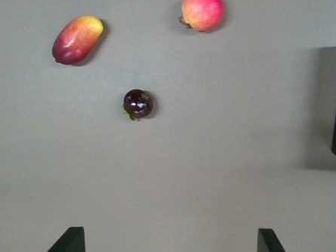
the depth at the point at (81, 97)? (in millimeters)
666 mm, roughly.
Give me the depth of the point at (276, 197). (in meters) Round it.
Roughly 0.62 m.
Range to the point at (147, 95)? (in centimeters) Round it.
Maybe 61 cm.
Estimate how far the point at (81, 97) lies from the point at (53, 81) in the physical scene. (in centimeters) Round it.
That's roughly 7 cm.
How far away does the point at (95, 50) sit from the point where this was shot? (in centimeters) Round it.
About 65 cm.
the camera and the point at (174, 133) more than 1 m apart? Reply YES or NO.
NO.
